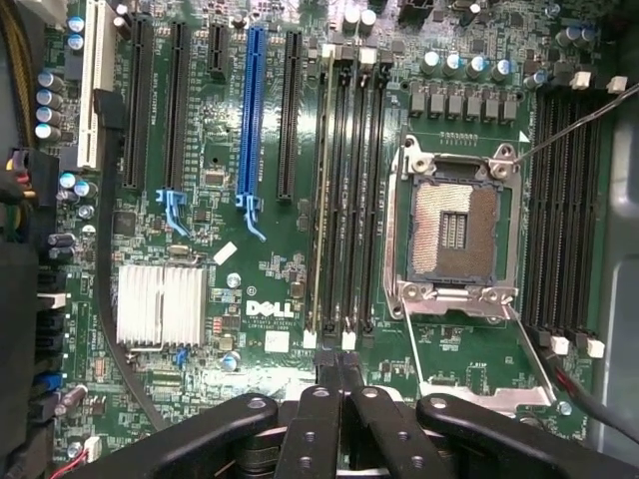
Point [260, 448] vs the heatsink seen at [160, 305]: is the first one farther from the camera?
no

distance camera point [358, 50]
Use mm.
205 millimeters

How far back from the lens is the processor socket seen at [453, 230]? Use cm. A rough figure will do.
22 centimeters

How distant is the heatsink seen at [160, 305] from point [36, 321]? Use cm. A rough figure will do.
7 centimeters

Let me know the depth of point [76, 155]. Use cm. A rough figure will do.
21 centimeters

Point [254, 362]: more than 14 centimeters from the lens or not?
yes

